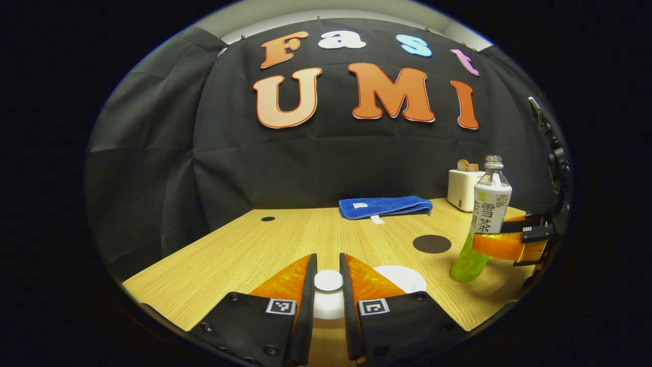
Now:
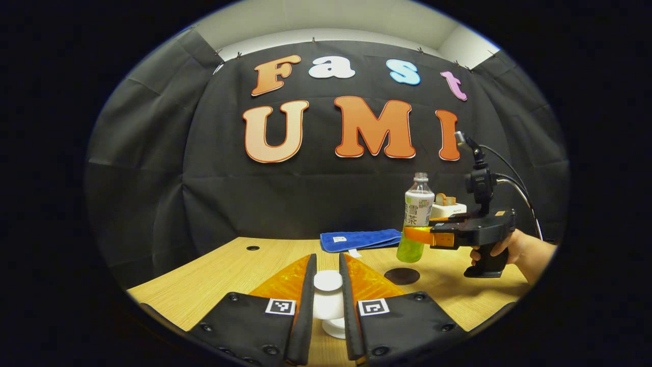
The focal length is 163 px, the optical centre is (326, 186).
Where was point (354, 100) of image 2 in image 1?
[368, 66]
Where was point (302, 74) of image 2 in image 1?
[312, 46]
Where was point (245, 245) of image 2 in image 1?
[260, 216]
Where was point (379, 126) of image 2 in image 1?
[396, 90]
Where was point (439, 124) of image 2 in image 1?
[456, 93]
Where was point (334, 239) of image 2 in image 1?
[354, 206]
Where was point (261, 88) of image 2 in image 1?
[270, 61]
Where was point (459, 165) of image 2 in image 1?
[478, 134]
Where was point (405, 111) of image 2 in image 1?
[421, 78]
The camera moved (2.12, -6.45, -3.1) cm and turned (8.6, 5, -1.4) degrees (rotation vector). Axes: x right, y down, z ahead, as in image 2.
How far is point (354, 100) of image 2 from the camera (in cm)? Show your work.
Same point in image 1: (368, 66)
Lens distortion: too large to triangulate
Depth by eye ≈ 62.2 cm
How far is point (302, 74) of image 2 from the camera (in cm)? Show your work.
Same point in image 1: (312, 46)
Lens distortion: too large to triangulate
Depth by eye ≈ 62.9 cm
